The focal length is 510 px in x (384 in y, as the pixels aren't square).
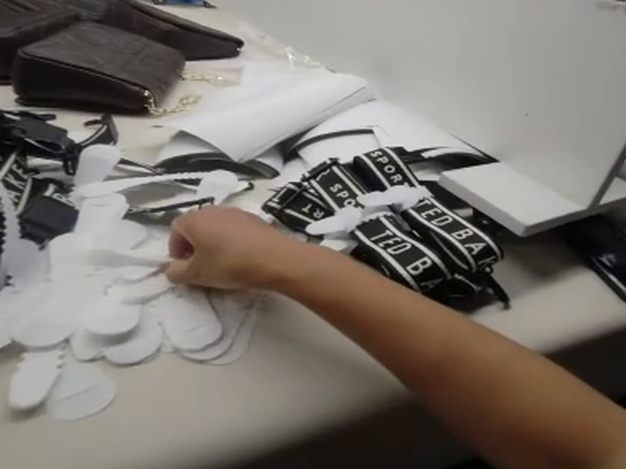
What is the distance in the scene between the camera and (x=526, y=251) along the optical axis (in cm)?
51.5

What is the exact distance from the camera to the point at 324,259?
13.27 inches

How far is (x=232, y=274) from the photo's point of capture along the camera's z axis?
0.360 metres

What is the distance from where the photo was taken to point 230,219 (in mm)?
379

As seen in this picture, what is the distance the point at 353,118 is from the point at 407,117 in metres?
0.070

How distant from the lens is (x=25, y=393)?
348 millimetres

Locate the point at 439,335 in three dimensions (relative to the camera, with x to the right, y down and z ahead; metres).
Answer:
(0.072, 0.074, 0.298)

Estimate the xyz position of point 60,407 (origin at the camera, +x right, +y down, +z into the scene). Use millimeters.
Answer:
(-136, 122, 349)

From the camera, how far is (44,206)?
1.519ft

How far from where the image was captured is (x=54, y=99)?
0.674m

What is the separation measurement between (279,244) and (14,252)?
0.198 metres

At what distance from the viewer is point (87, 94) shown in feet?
2.174

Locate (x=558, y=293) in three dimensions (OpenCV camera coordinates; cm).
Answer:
(22.2, 7.3, 45.5)

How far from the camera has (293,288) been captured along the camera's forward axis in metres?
0.338
